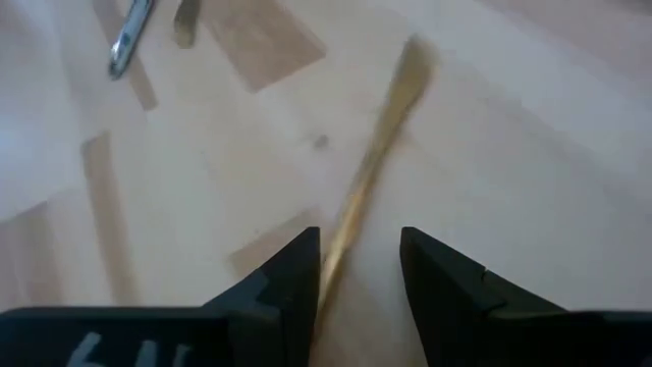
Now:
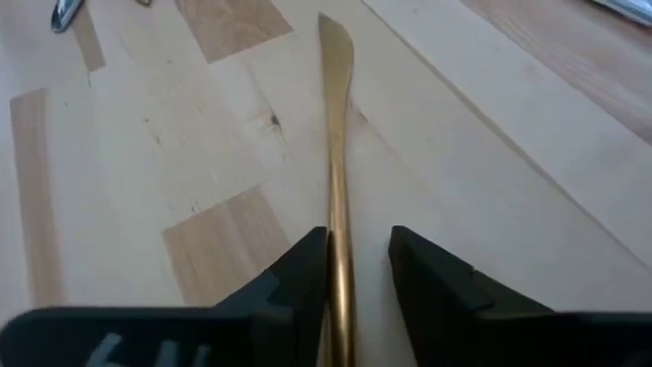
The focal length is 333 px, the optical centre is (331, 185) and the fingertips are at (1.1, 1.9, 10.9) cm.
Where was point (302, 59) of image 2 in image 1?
[339, 83]
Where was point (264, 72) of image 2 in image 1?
[306, 98]
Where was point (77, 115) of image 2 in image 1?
[139, 153]
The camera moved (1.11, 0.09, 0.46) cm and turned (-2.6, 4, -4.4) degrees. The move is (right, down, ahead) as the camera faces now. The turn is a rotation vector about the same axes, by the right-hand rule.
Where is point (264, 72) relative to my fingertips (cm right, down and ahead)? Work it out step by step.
In image 1: (306, 98)
Lens distortion: small
Corrected for the turn = (306, 98) rotated by (2.6, -4, 4.4) degrees = (289, 78)
Parallax in x = 289 - 264 = 25 px
Pixels from centre = 289 - 331 = -42 px
Depth = (focal length · move right - pixels from centre · move ahead) / parallax = (333 · 1.11 - (-42) · 0.46) / 25 = (369.63 - (-19.32)) / 25 = 388.95 / 25 = 15.6 cm
Right of the camera = (x - centre x) · depth / focal length = (264 - 331) · 15.6 / 333 = -3.1 cm
Down from the camera = (y - centre y) · depth / focal length = (72 - 185) · 15.6 / 333 = -5.3 cm
From the fingertips = (right, down, depth) - fingertips = (-3.1, -5.3, 15.6) - (1.1, 1.9, 10.9) = (-4.2, -7.2, 4.7) cm
If I closed now, would that point be between the fingertips? no
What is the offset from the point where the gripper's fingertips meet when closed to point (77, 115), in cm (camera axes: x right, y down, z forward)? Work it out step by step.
In image 1: (139, 153)
Lens distortion: small
Corrected for the turn = (139, 153) rotated by (2.6, -4, 4.4) degrees = (109, 120)
Parallax in x = 109 - 77 = 32 px
Pixels from centre = 109 - 331 = -222 px
Depth = (focal length · move right - pixels from centre · move ahead) / parallax = (333 · 1.11 - (-222) · 0.46) / 32 = (369.63 - (-102.12)) / 32 = 471.75 / 32 = 14.7 cm
Right of the camera = (x - centre x) · depth / focal length = (77 - 331) · 14.7 / 333 = -11.2 cm
Down from the camera = (y - centre y) · depth / focal length = (115 - 185) · 14.7 / 333 = -3.1 cm
From the fingertips = (right, down, depth) - fingertips = (-11.2, -3.1, 14.7) - (1.1, 1.9, 10.9) = (-12.3, -5.0, 3.8) cm
If I closed now, would that point be between the fingertips? no
